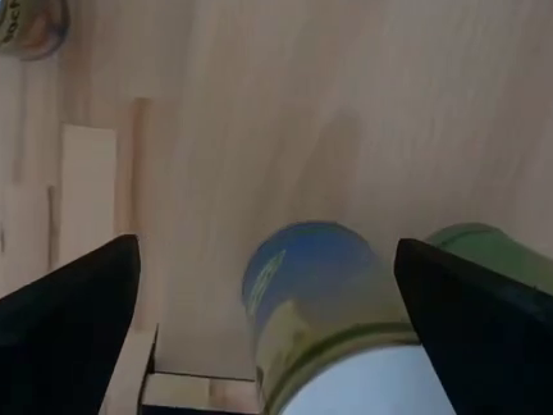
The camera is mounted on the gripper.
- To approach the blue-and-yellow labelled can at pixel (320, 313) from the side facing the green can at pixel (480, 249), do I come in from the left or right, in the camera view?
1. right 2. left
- 1.
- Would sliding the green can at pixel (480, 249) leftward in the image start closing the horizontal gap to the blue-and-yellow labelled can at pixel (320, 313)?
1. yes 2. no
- 1.
